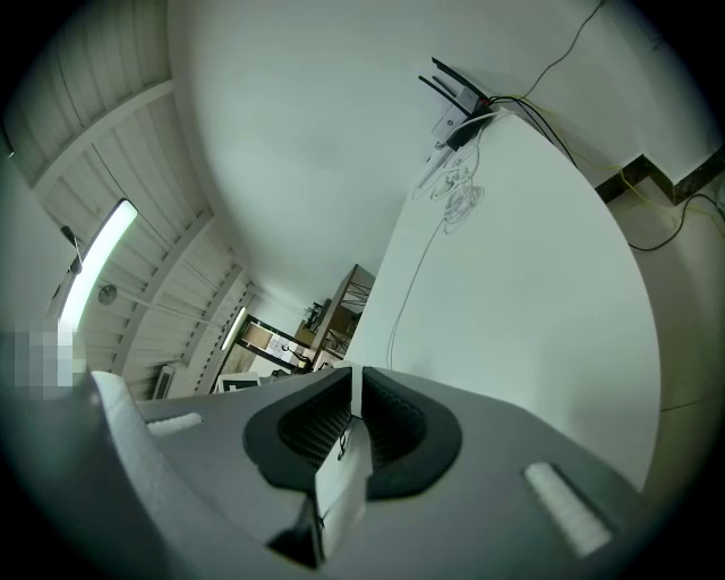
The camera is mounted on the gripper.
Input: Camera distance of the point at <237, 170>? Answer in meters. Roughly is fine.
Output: The depth is 1.06 m.
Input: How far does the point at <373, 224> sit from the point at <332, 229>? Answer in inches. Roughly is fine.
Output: The distance is about 15 in.
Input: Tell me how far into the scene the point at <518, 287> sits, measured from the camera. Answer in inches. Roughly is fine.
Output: 5 in.
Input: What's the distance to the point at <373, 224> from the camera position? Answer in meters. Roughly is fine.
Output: Looks like 1.16 m.
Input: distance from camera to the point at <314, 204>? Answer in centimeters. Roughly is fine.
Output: That's 118 cm.
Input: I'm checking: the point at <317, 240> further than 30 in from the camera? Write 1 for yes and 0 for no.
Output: 1
